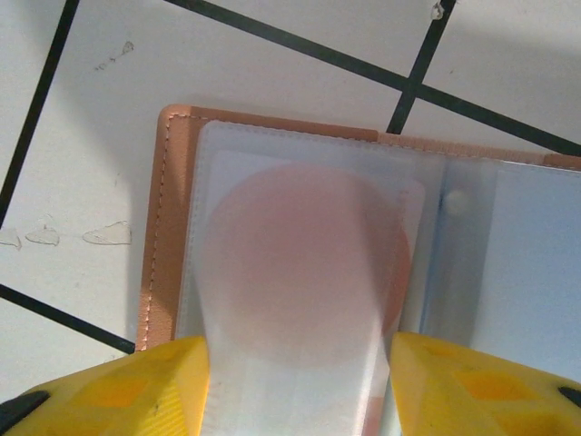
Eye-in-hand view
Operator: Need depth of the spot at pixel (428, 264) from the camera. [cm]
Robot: 9.3 centimetres
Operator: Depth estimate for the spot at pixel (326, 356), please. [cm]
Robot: 9.5 centimetres
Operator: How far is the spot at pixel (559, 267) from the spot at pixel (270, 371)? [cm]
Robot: 7.9 centimetres
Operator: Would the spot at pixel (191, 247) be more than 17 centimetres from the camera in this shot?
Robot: No
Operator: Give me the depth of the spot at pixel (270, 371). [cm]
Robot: 9.6 centimetres
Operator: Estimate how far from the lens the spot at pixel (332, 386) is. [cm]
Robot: 9.5 centimetres
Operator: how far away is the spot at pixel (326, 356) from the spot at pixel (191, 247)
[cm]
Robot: 4.7 centimetres
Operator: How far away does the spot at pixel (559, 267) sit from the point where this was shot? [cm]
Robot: 9.0 centimetres
